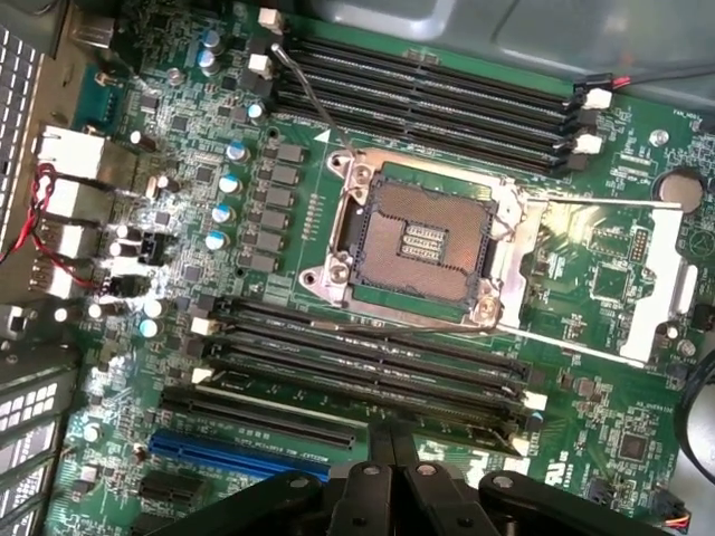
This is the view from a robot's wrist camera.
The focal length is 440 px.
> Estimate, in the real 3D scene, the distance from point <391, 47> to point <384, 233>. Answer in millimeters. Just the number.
87
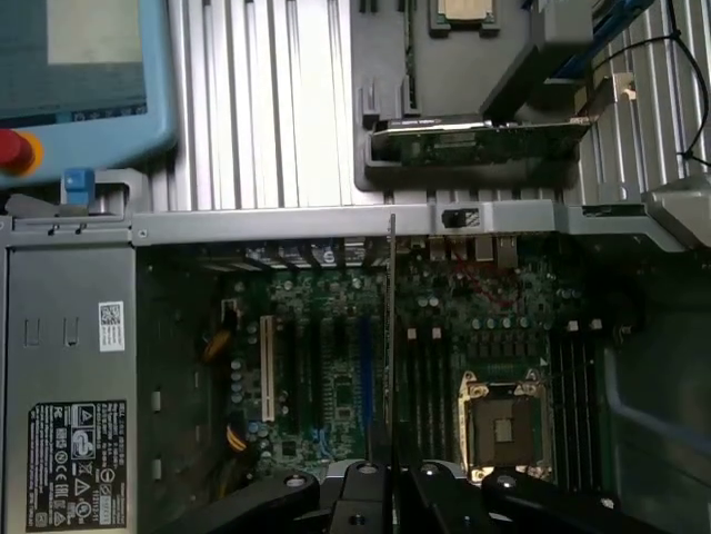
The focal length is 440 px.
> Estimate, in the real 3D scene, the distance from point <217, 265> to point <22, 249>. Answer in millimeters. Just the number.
109
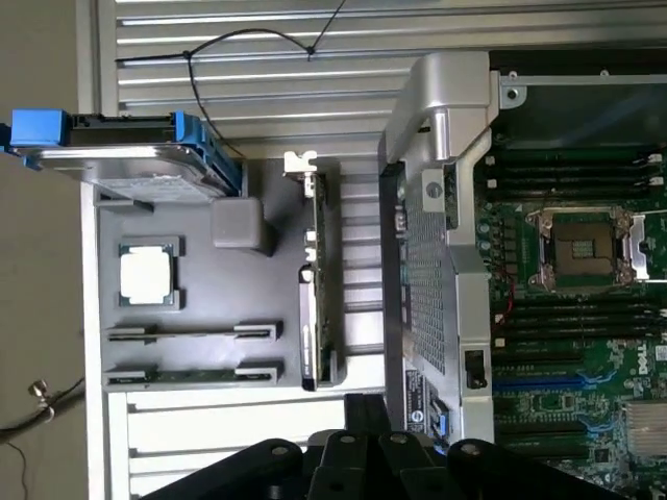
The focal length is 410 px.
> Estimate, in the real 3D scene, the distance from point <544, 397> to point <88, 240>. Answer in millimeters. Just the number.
436
